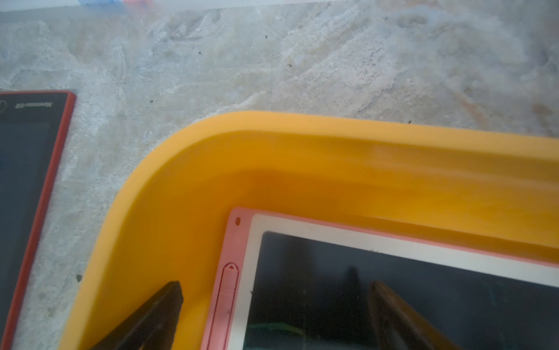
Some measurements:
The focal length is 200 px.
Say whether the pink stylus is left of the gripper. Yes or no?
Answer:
Yes
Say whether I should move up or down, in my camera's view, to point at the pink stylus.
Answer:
Down
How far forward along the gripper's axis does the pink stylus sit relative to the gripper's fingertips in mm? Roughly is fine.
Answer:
15 mm
